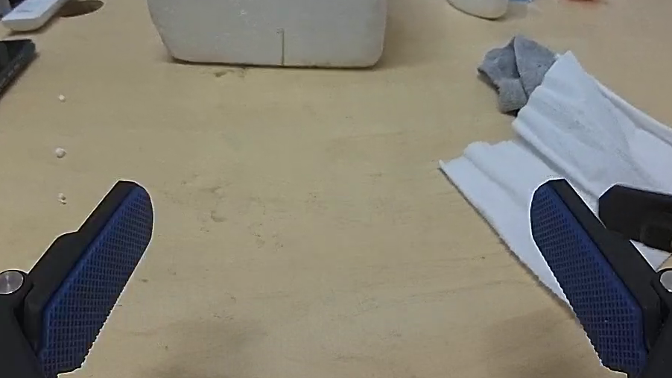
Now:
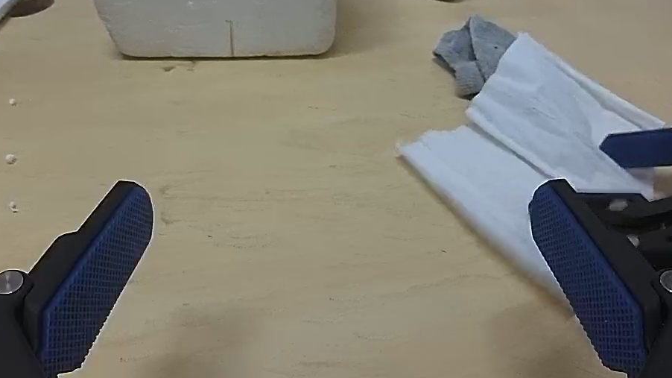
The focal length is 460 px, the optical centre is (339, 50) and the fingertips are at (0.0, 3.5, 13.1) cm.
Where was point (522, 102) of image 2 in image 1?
[567, 116]
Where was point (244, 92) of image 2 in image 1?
[293, 99]
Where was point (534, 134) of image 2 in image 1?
[576, 148]
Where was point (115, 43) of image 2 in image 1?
[166, 47]
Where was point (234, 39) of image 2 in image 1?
[284, 49]
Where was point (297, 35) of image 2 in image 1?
[346, 47]
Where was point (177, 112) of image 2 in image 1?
[227, 116]
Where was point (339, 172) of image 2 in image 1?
[381, 180]
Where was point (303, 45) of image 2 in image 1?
[352, 57]
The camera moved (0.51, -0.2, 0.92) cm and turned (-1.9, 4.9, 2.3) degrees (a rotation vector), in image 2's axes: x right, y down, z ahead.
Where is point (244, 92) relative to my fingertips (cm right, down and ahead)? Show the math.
Match in image 1: (293, 99)
Lens distortion: too large to triangulate
Depth ≈ 27.3 cm
Right of the camera = (x − centre x) × depth ÷ focal length = (244 − 339) × 27.3 ÷ 460 = -5.6 cm
Down from the camera = (y − centre y) × depth ÷ focal length = (92 − 50) × 27.3 ÷ 460 = 2.5 cm
Offset = (right, down, depth) − fingertips = (-5.6, 2.5, 27.3) − (0.0, 3.5, 13.1) = (-5.6, -1.0, 14.2) cm
If I closed now, would that point be between the fingertips? no
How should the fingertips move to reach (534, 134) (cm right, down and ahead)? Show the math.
Match in image 1: (576, 148)
Lens distortion: too large to triangulate
Depth ≈ 21.4 cm
Right of the camera ≈ 9.8 cm
Down from the camera ≈ 4.2 cm
Offset = (right, down, depth) − fingertips = (9.8, 4.2, 21.4) − (0.0, 3.5, 13.1) = (9.8, 0.7, 8.3) cm
If I closed now, would that point be between the fingertips? no
